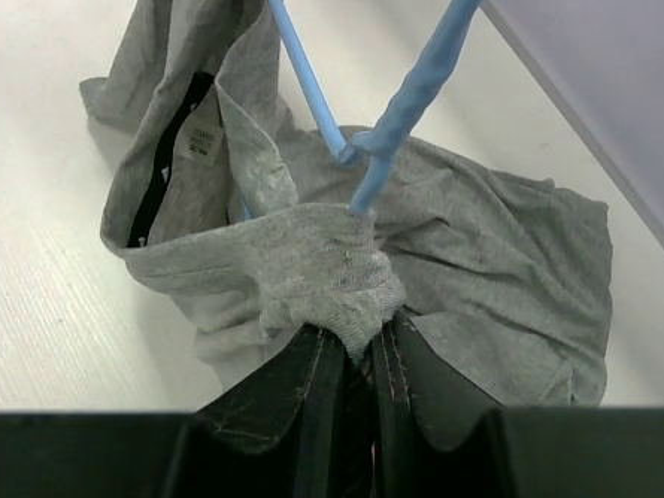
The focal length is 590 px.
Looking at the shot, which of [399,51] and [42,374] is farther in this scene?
[399,51]

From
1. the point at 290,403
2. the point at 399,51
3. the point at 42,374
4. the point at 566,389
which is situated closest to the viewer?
the point at 290,403

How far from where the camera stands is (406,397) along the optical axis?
0.277 feet

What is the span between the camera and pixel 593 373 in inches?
18.66

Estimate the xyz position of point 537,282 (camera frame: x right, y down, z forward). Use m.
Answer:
(0.174, 0.028, 0.488)

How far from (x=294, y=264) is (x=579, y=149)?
1.760 feet

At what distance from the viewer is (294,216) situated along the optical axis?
13.1 centimetres

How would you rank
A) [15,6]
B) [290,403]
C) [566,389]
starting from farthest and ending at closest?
[15,6]
[566,389]
[290,403]

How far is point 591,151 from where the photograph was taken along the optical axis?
23.33 inches

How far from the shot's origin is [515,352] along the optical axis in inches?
17.64

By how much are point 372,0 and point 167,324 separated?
383 mm

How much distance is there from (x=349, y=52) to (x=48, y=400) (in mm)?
389

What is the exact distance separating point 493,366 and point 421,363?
1.175 feet

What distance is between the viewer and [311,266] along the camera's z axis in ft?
0.413

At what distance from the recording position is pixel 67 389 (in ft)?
1.299

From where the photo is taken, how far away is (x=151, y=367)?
0.413 metres

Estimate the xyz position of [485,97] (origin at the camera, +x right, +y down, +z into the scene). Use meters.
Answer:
(0.155, -0.152, 0.580)

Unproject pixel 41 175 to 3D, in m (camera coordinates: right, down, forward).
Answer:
(-0.216, -0.055, 0.445)

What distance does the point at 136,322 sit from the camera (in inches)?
16.61

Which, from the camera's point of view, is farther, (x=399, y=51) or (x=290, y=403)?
(x=399, y=51)

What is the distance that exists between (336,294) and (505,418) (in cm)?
8.8

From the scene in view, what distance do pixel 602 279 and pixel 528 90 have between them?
217 mm

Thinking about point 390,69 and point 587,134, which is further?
point 587,134
